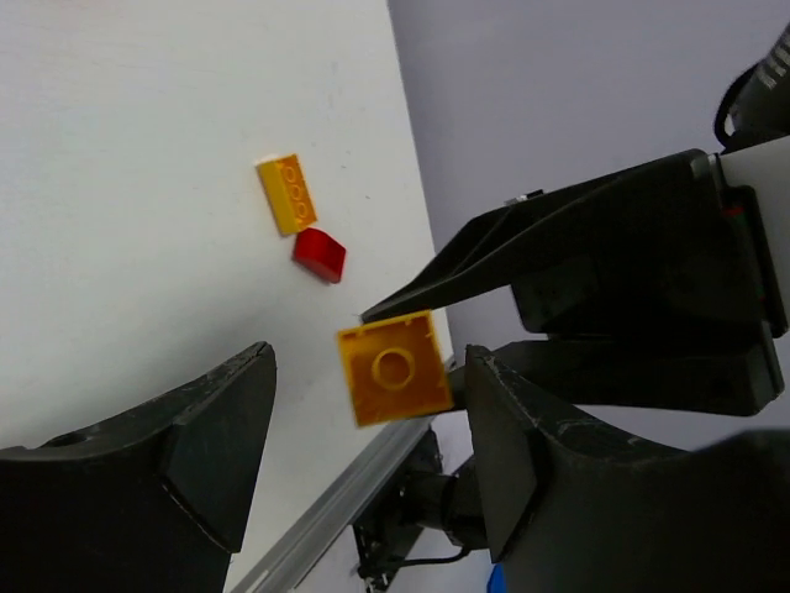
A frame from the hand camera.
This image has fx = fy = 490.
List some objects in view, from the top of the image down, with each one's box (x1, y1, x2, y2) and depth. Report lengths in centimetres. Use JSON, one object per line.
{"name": "yellow lego brick", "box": [257, 154, 317, 235], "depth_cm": 41.4}
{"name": "red block", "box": [293, 227, 346, 283], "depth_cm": 44.5}

